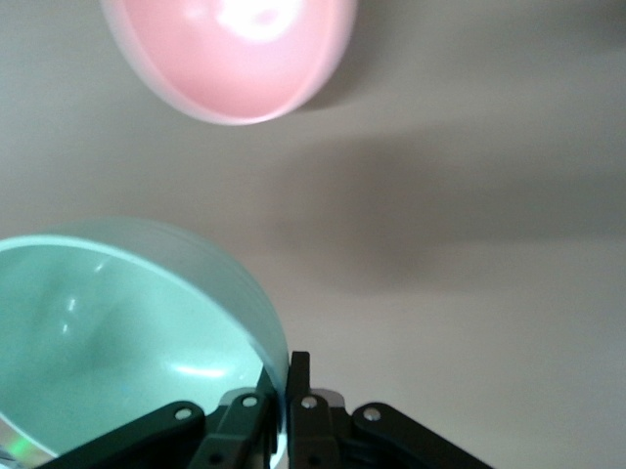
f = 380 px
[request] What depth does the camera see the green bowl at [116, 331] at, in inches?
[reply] 7.0 in.
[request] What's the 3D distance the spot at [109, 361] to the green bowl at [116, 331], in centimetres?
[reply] 1.4 cm.
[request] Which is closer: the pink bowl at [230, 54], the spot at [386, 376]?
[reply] The pink bowl at [230, 54].
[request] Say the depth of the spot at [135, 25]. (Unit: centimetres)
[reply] 22.0 cm.
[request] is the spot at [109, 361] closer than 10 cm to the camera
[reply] No.
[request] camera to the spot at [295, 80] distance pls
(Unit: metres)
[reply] 0.229 m.
